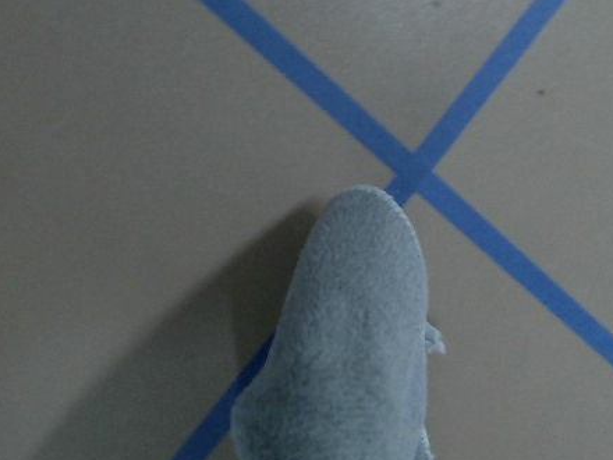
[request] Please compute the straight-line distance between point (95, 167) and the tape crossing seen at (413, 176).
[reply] 0.110 m.
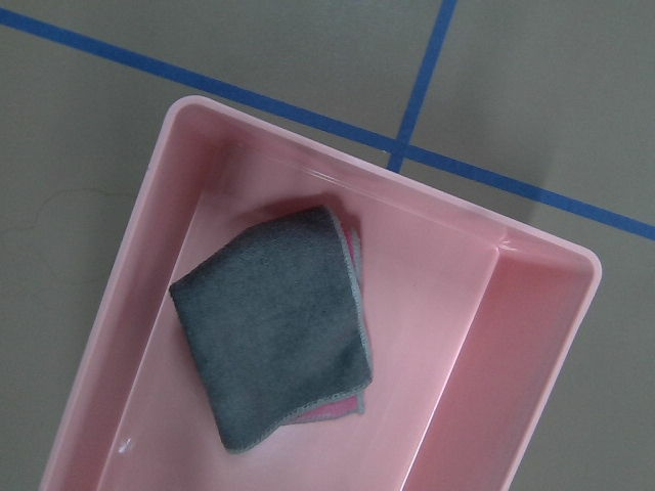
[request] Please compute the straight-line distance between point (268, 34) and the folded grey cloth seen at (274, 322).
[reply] 0.200 m.
